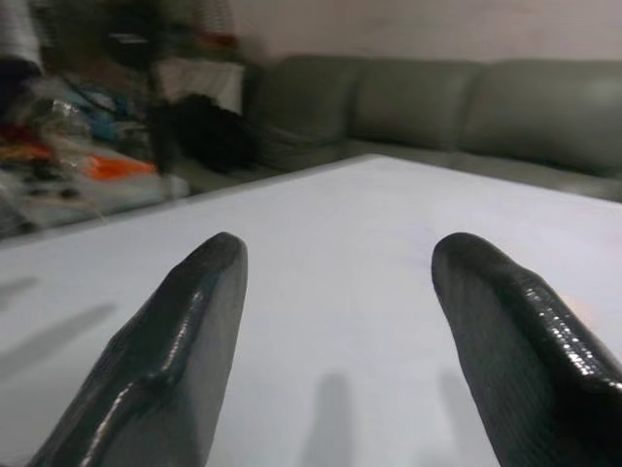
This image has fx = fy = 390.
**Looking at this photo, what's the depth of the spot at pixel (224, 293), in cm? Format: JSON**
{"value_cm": 7.8}

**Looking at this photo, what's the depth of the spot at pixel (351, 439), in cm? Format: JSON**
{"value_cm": 18.1}

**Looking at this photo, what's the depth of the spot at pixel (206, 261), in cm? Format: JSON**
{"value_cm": 8.0}

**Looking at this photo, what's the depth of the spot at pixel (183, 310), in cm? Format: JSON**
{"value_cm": 6.5}

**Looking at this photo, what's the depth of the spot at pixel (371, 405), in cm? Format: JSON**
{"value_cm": 20.0}

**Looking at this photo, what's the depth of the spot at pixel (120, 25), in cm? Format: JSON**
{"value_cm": 85.3}

